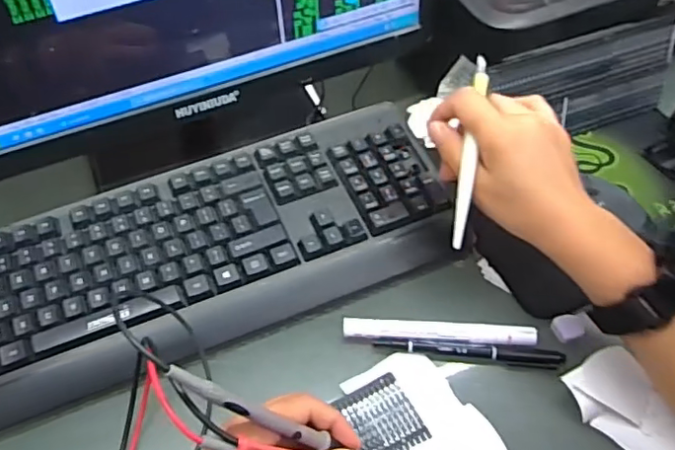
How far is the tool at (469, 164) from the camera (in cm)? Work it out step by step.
Edge pixels: (484, 59), (454, 249)
Physical size across the view ≈ 13.5 cm
Size in the image = sqrt((484 - 454)^2 + (249 - 59)^2) = 192 px
Focal length ≈ 580 px
Depth = focal length * physical size / size in the image = 580 * 13.5 / 192 = 40.8 cm
